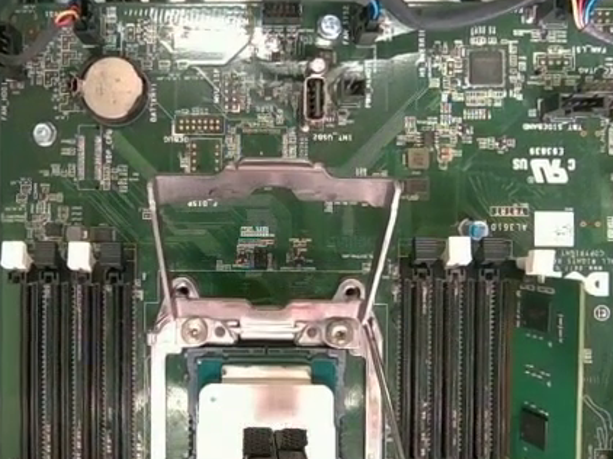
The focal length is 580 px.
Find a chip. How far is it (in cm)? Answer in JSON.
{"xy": [485, 61], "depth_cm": 18.9}
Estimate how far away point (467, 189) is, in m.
0.19
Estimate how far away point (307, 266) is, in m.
0.19
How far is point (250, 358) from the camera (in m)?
0.18
